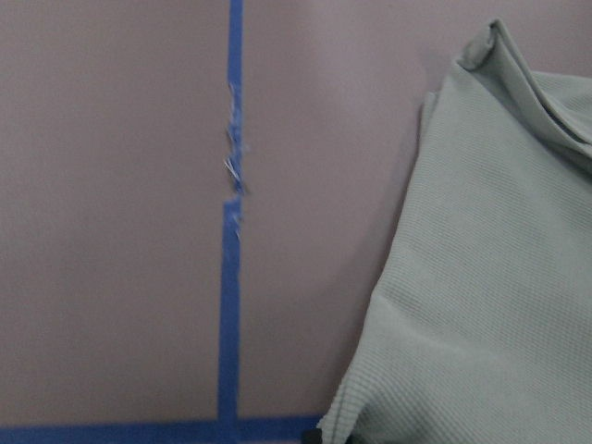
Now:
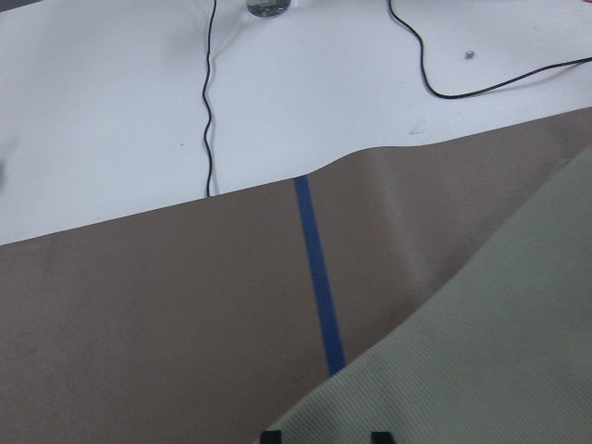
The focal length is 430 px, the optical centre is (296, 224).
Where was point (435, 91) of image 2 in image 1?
out of view
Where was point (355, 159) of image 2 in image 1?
out of view
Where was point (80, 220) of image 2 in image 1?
out of view
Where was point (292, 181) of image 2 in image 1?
out of view
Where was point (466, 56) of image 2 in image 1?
out of view
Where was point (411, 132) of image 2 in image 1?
out of view
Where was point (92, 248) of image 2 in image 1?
out of view
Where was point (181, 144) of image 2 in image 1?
out of view
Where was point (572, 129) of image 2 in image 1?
out of view
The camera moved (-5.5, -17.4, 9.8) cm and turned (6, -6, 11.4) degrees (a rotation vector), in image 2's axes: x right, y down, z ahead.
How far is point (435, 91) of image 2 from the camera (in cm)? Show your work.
Same point in image 1: out of view, so can't triangulate
Depth: about 49.5 cm
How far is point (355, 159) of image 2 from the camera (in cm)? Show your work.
Same point in image 1: out of view, so can't triangulate
Depth: about 31.1 cm
